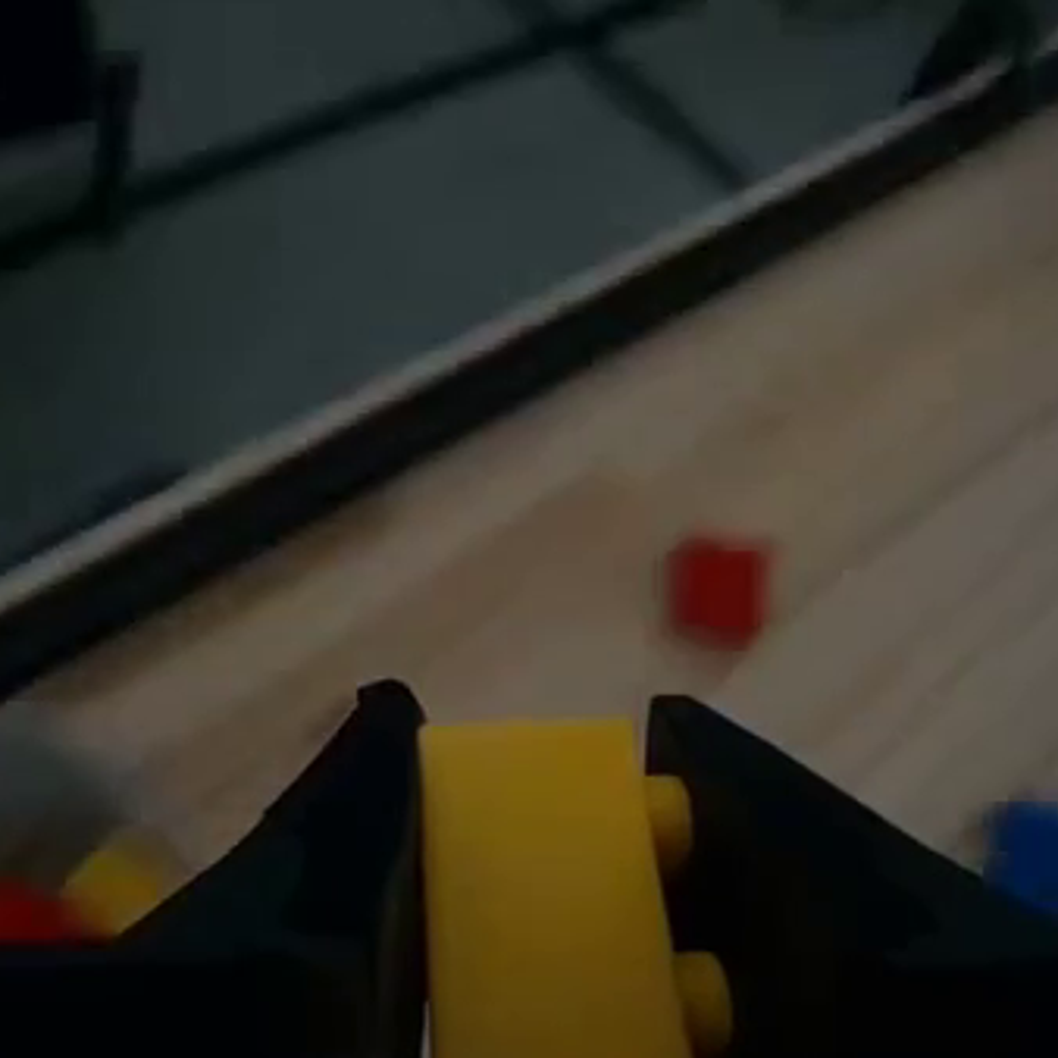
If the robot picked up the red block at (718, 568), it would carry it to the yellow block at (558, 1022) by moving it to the left in the frame.
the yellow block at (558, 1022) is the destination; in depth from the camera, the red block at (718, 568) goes closer
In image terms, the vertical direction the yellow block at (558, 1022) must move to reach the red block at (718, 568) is up.
